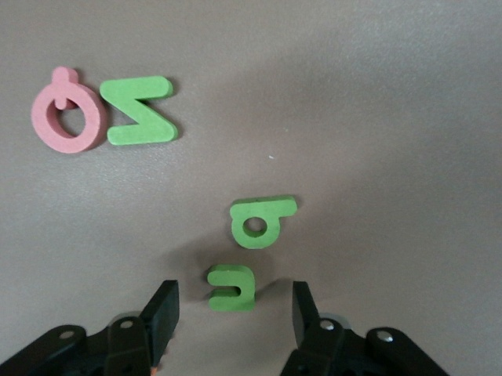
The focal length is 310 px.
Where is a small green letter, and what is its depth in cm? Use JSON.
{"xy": [269, 209], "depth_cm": 14.7}
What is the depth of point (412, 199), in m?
0.154
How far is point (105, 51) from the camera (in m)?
0.141
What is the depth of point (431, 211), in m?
0.155
